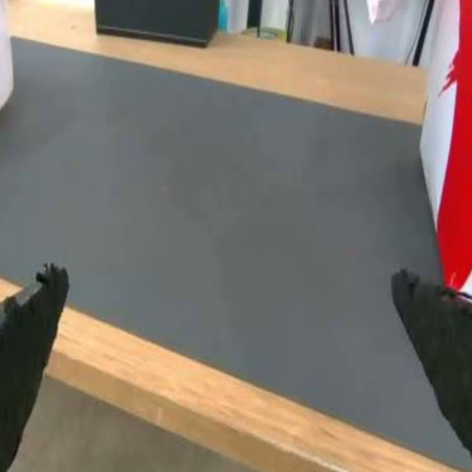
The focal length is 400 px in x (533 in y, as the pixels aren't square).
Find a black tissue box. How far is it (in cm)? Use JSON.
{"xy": [175, 15], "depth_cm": 68.2}
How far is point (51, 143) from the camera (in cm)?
41.6
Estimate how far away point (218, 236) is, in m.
0.32
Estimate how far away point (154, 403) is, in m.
0.23
